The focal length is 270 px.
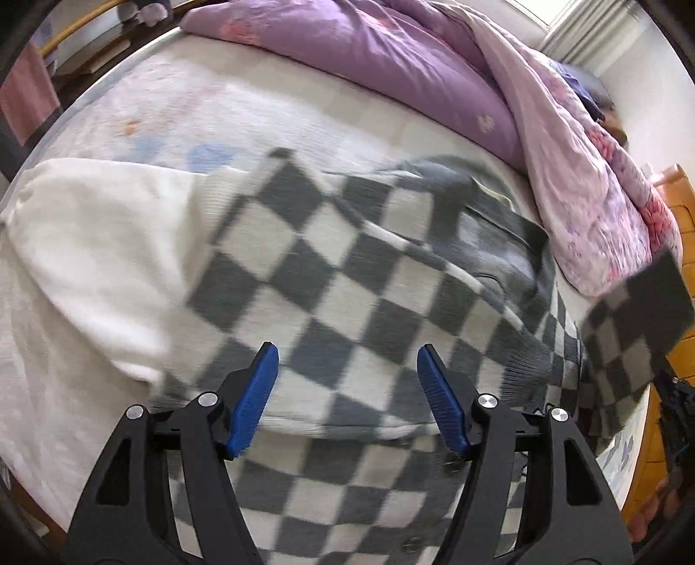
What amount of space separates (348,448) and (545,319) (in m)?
0.300

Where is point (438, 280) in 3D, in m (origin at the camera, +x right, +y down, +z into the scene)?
(0.090, 0.001, 0.256)

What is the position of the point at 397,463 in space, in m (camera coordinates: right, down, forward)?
(0.046, 0.172, 0.204)

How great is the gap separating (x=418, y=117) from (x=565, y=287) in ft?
1.396

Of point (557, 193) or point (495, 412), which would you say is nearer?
point (495, 412)

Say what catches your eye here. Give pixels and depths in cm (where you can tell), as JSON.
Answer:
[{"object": "purple quilt", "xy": [391, 65], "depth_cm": 33.6}, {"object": "wooden headboard", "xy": [677, 360]}, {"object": "grey-and-white checked cardigan", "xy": [347, 296], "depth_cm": 22.9}, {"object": "white patterned sheet", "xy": [54, 355]}]

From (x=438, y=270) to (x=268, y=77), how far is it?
0.397m

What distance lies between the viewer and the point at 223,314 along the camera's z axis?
7.28 inches

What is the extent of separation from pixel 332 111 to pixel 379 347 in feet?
1.087

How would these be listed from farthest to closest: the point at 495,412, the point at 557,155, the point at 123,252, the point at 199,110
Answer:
1. the point at 557,155
2. the point at 199,110
3. the point at 123,252
4. the point at 495,412

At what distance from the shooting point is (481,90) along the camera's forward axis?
360mm

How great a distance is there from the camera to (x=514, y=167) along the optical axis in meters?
0.421

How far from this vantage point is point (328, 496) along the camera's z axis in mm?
180

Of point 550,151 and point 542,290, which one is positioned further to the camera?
point 550,151

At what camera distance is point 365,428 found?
202 millimetres

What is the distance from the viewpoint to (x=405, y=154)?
1.138ft

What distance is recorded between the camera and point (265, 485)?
0.167m

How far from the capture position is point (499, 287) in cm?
27.6
